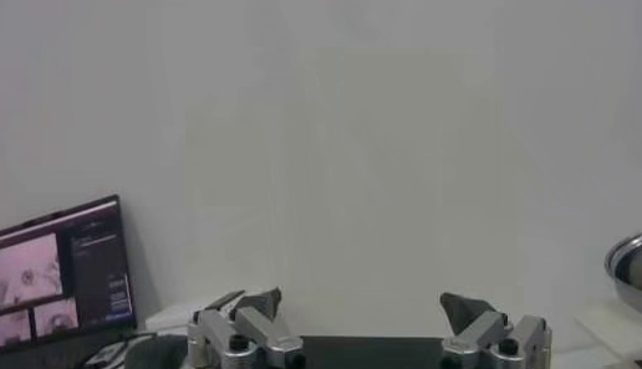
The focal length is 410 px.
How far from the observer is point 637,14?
581 millimetres

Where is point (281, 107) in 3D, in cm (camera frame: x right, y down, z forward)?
(-6.8, -13.5, 73.1)

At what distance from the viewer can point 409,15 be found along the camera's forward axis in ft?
2.203

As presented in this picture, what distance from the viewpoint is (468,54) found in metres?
0.649

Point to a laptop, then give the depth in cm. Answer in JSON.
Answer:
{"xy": [52, 281], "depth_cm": 81.4}

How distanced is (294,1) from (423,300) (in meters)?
0.558

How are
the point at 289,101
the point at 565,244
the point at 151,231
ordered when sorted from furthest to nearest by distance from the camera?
1. the point at 151,231
2. the point at 289,101
3. the point at 565,244

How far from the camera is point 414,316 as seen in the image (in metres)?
0.678

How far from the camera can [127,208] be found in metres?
0.813

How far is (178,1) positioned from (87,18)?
0.647 ft

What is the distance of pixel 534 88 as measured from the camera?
0.623m

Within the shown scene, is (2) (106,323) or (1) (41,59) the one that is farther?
(1) (41,59)

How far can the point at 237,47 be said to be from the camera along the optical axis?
751 mm

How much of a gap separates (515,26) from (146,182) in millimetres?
705

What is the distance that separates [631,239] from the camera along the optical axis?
0.408 meters

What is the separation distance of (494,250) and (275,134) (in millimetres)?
421

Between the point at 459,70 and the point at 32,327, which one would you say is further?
the point at 32,327

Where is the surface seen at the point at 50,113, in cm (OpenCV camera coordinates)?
(-54.1, -14.1, 85.5)
